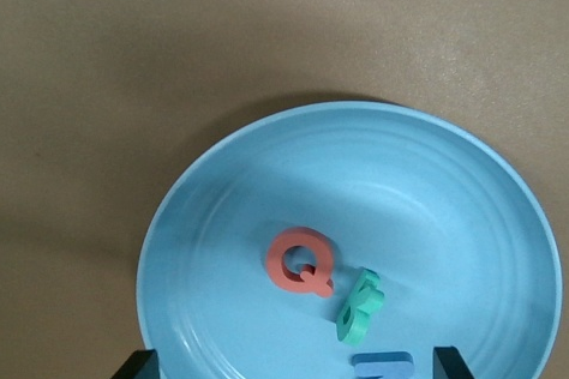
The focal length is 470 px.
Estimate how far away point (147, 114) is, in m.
0.215
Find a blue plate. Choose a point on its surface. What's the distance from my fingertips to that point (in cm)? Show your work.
Where the fingertips would meet: at (297, 354), depth ≈ 16.4 cm
Blue plate: at (481, 208), depth ≈ 21.7 cm
Ahead = object depth − fingertip depth = 21.7 − 16.4 = 5.3 cm
Right of the fingertips ≈ 8.3 cm
Down from the fingertips ≈ -4.9 cm
Distance = √(ahead² + right² + down²) = √(5.3² + 8.3² + (-4.9)²) = 11.0 cm
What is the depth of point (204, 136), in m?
0.218
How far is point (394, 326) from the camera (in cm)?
24.0
